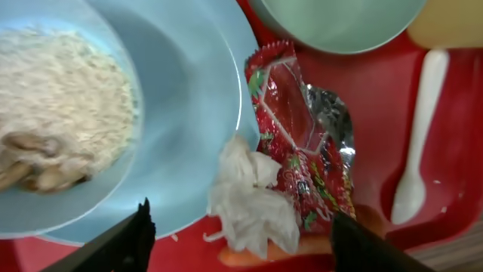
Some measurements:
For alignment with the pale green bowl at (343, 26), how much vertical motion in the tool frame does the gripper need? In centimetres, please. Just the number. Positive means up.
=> 6.6
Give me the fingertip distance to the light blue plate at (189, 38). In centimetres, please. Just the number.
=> 12.2
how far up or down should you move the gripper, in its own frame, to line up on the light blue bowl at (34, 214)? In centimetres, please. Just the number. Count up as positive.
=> -2.5
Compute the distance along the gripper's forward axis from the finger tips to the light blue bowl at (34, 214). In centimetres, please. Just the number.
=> 3.0
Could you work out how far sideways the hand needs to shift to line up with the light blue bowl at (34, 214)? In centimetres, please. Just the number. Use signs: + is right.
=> -11.3
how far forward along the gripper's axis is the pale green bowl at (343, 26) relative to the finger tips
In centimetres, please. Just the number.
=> 12.8
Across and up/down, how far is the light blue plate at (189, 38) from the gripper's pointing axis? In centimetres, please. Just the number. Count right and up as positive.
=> [-3.4, 5.9]
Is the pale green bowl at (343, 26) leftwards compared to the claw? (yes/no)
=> no
